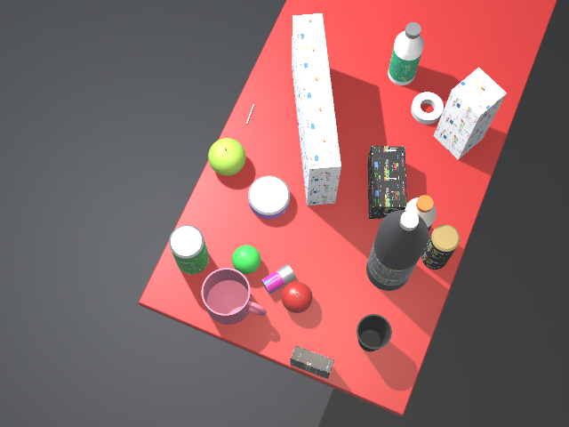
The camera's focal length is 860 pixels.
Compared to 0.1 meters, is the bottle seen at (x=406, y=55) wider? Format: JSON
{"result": false}
